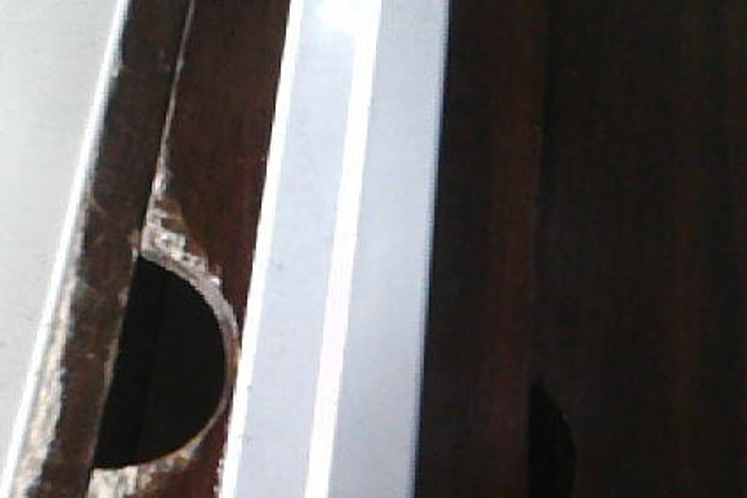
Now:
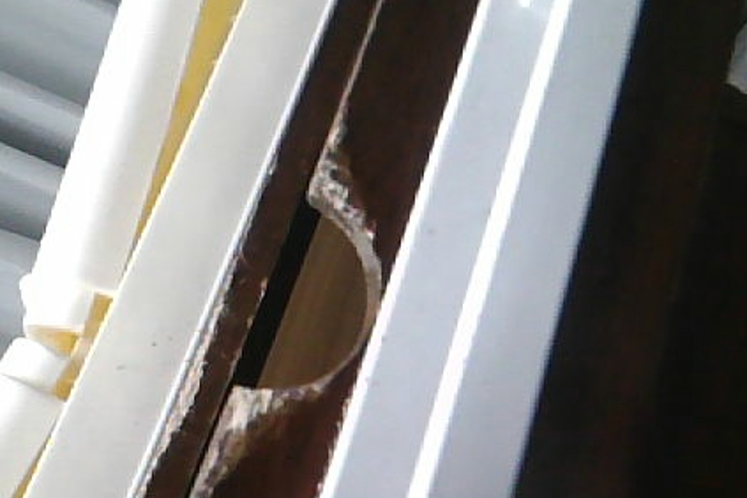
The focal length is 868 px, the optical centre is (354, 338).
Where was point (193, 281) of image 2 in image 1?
[23, 253]
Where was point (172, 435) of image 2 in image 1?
[26, 495]
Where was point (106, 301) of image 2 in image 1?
out of view
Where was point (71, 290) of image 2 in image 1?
out of view
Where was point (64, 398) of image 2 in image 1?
out of view
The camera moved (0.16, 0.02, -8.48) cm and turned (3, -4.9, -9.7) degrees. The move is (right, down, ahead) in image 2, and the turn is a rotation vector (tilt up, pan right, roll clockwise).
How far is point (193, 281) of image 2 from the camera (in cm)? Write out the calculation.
Same point in image 1: (23, 253)
Lens distortion: small
Corrected for the turn = (23, 253) rotated by (-3, 4.9, 9.7) degrees = (121, 254)
Shift in x = 121 − 193 = -72 px
Pixels from centre = 121 − 354 = -233 px
Depth = (focal length × move right − pixels from centre × move ahead) / shift = (868 × 0.16 − (-233) × (-8.48)) / (-72) = (138.88 − 1975.84) / (-72) = -1836.96 / (-72) = 25.5 cm
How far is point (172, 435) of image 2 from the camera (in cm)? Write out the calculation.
Same point in image 1: (26, 495)
Lens distortion: small
Corrected for the turn = (26, 495) rotated by (-3, 4.9, 9.7) degrees = (81, 486)
Shift in x = 81 − 172 = -91 px
Pixels from centre = 81 − 354 = -273 px
Depth = (focal length × move right − pixels from centre × move ahead) / shift = (868 × 0.16 − (-273) × (-8.48)) / (-91) = (138.88 − 2315.04) / (-91) = -2176.16 / (-91) = 23.9 cm
